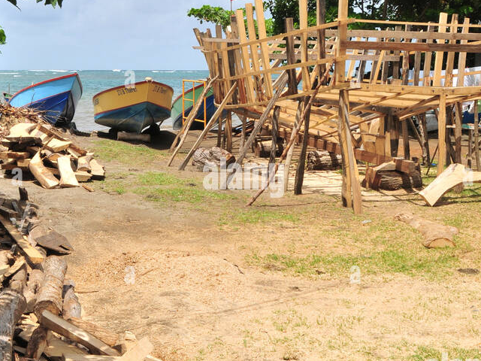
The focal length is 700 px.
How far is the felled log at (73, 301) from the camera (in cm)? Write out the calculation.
Edge pixels: (70, 280), (73, 318)
True size ≈ 42.3 cm
Size in pixels = √((73 - 70)² + (318 - 280)²) = 38 px
Depth = focal length · true size / size in pixels = 700 · 42.3 / 38 = 779.2 cm
